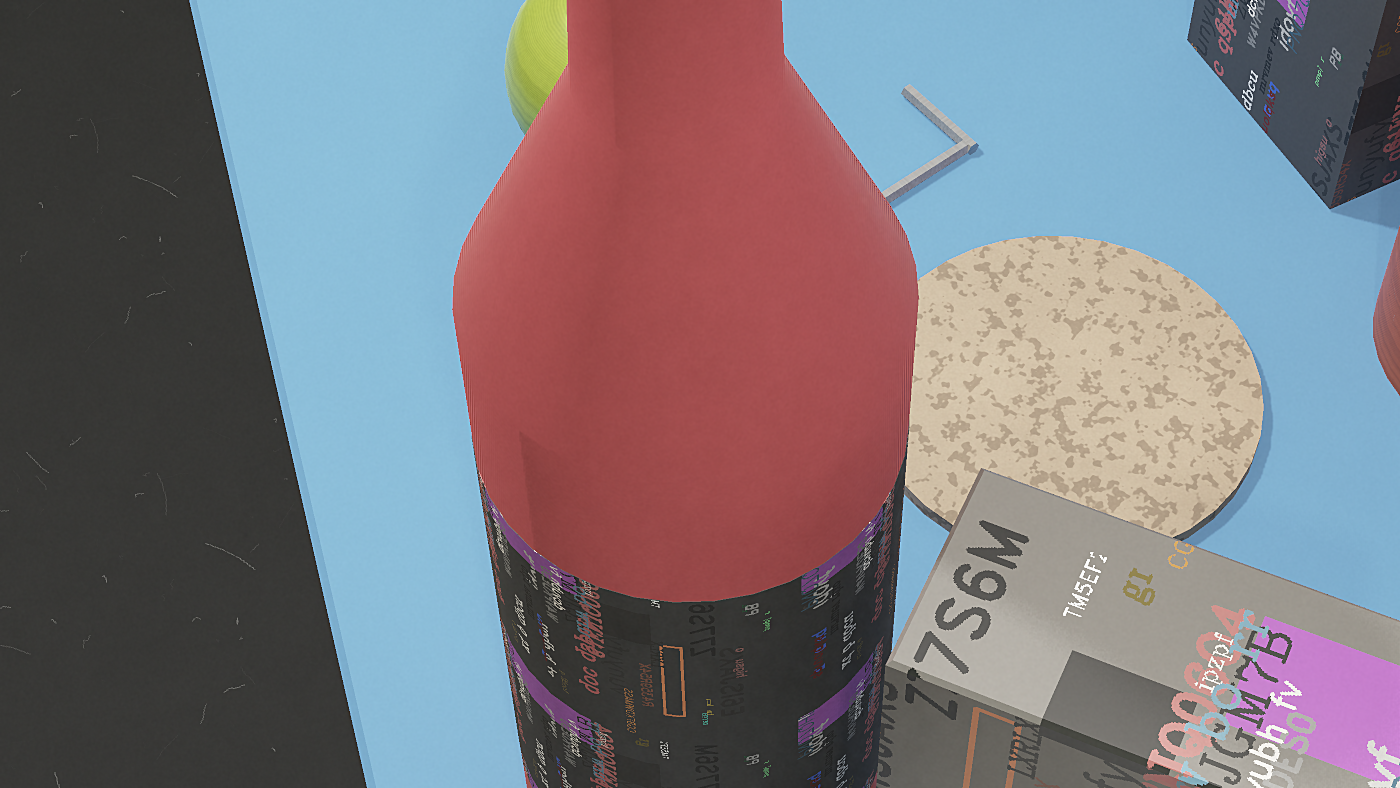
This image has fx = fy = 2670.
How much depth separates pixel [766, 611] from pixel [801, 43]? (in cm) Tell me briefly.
26.8 cm.
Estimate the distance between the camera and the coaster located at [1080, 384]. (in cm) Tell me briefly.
It's about 64.6 cm away.
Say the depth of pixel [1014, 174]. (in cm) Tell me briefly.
The depth is 68.9 cm.
